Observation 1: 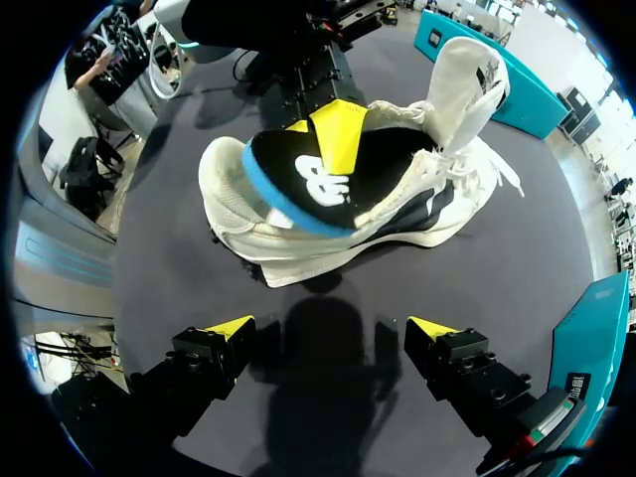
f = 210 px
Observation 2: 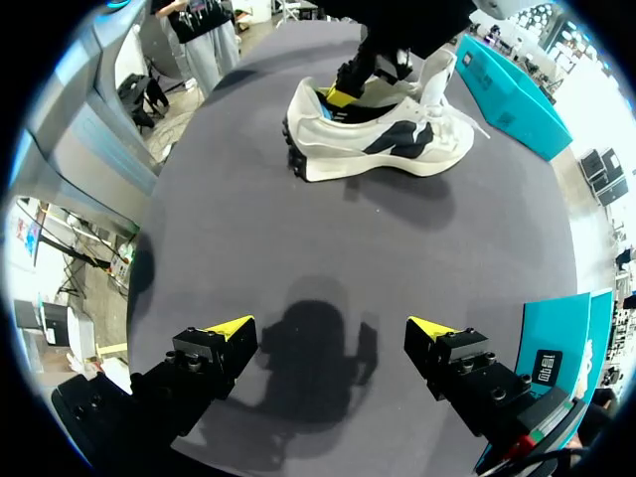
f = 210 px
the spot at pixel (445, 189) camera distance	269 mm
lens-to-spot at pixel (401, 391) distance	197 mm
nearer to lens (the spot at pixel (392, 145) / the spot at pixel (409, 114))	The spot at pixel (409, 114)
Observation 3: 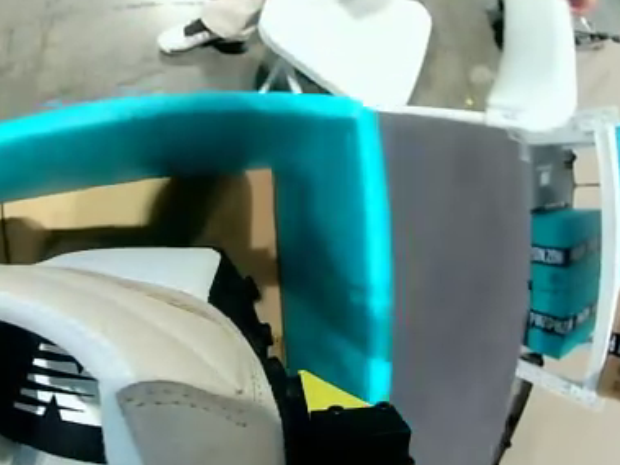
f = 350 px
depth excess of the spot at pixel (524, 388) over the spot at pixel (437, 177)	1265 mm
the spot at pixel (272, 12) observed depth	623 mm
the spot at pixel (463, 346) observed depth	336 mm
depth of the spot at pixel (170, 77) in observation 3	903 mm
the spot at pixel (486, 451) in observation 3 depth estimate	380 mm
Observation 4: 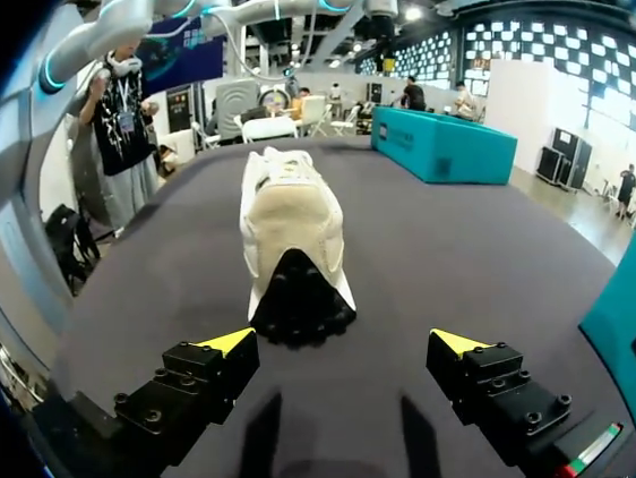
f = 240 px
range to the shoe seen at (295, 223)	142 mm
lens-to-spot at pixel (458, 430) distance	102 mm
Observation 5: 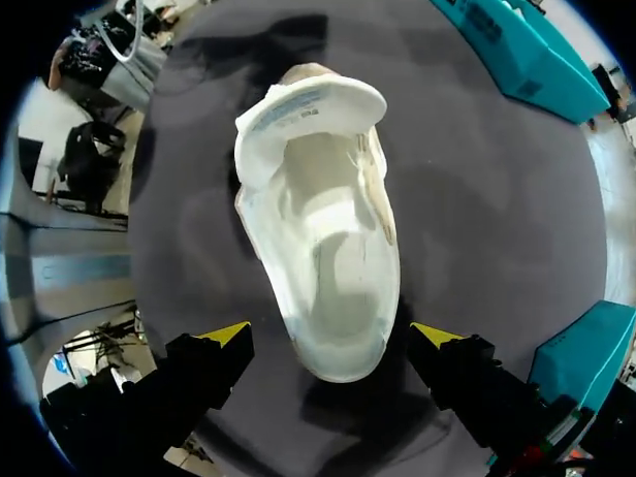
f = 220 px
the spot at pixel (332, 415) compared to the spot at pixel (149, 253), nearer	The spot at pixel (332, 415)
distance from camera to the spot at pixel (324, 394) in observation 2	194 mm
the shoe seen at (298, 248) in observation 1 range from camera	115 mm
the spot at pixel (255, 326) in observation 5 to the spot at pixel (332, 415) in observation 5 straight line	159 mm
